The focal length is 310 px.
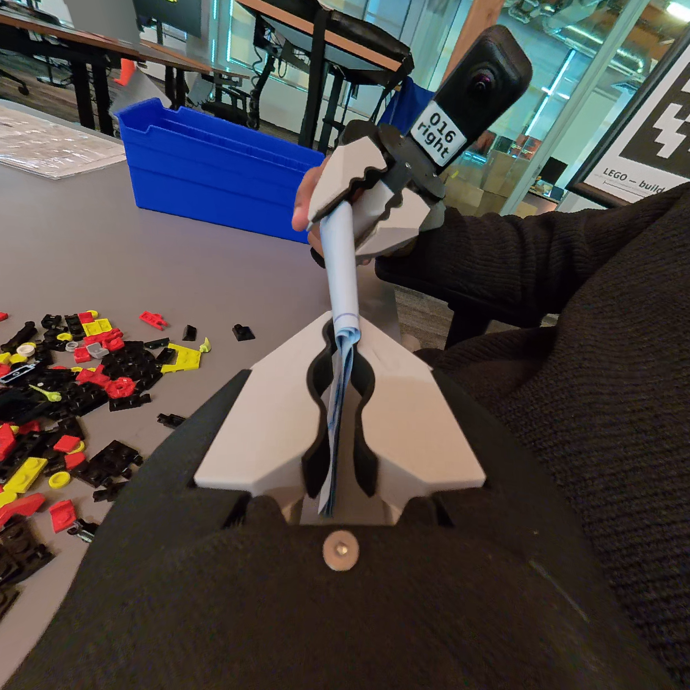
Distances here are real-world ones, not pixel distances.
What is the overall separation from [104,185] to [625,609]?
62.8cm

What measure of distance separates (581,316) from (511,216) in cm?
22.7

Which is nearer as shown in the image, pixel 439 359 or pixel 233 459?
pixel 233 459

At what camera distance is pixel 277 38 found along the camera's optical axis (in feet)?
4.791

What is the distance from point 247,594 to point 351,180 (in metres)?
0.178

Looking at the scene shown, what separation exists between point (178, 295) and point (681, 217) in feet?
1.411

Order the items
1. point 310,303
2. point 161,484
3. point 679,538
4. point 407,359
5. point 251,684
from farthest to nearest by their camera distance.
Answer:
point 310,303
point 679,538
point 407,359
point 161,484
point 251,684

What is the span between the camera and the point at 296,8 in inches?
49.53

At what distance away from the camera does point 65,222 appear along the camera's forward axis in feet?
1.087

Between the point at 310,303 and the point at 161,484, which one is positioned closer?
the point at 161,484

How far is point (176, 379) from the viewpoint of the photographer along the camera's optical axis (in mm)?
226

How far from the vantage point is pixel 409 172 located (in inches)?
8.75

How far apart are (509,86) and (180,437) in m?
0.264

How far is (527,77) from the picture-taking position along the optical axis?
187 mm

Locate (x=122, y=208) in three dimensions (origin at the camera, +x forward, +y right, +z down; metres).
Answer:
(0.393, -0.286, -0.177)

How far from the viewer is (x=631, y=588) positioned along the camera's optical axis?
4.79 inches

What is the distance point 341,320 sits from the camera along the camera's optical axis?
106 millimetres

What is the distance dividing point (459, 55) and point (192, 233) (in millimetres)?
2778

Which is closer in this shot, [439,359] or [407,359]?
[407,359]

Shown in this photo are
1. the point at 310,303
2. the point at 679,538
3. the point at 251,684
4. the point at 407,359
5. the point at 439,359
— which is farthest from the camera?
the point at 310,303

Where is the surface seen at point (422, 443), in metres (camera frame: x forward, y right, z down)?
(0.073, 0.018, 0.023)

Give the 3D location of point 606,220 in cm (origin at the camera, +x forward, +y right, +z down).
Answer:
(32.7, 28.4, -13.5)

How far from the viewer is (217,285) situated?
1.082ft
